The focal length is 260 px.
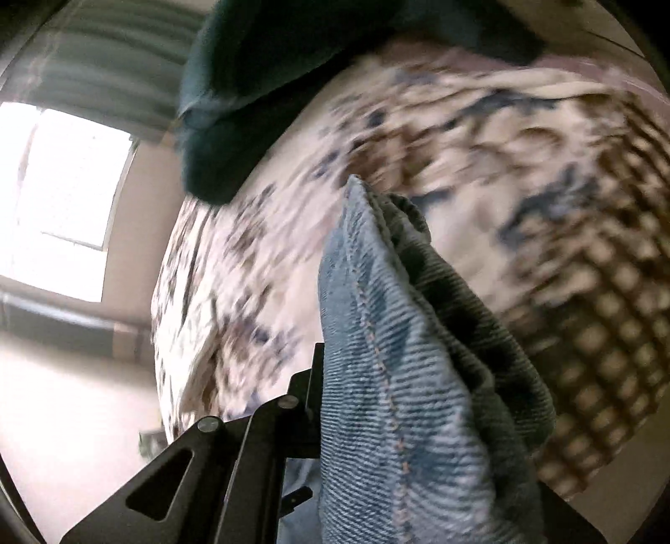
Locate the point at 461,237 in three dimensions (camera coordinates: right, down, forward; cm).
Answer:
(10.8, -3.8, 19.5)

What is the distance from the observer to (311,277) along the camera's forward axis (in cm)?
30.7

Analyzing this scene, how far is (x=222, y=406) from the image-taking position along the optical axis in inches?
15.71

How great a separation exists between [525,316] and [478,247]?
67 millimetres

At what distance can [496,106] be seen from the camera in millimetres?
179

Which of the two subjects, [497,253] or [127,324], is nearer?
[497,253]

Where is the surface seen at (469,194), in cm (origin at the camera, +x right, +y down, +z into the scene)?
(12.1, -7.8, 19.5)

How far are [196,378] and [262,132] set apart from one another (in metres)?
0.57

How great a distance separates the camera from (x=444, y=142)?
0.23 m

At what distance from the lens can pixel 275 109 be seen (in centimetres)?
48.5

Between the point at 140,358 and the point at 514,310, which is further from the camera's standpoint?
the point at 140,358

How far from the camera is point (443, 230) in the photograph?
0.21 m

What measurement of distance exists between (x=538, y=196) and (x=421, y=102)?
0.658 feet

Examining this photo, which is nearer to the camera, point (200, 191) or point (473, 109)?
point (473, 109)

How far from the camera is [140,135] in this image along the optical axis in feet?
3.40

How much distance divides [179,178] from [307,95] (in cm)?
140.4

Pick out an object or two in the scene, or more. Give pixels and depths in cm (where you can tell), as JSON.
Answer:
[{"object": "floor", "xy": [71, 419]}, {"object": "bright window", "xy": [71, 197]}, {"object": "pants", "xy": [385, 356], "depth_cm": 6.0}]

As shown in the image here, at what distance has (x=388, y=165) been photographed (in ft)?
0.89
